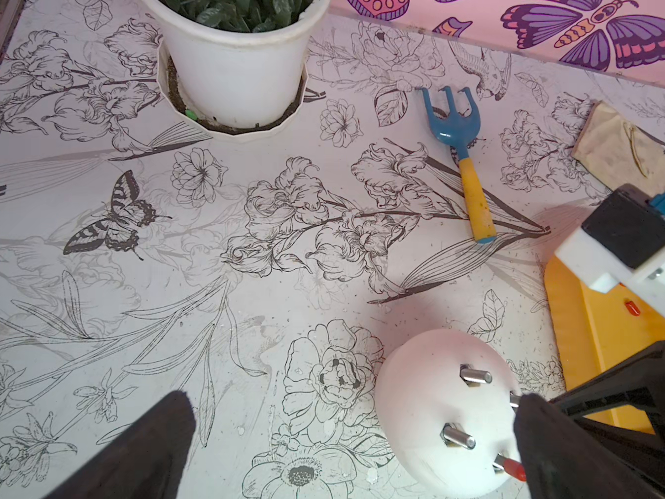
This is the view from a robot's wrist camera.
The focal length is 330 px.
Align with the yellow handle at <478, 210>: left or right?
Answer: Right
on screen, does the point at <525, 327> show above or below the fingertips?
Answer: Above
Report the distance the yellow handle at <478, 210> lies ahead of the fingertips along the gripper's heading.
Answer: 304 mm
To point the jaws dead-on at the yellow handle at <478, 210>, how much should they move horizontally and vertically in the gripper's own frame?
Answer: 149 mm right and 80 mm down
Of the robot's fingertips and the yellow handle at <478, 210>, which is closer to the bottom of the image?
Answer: The robot's fingertips
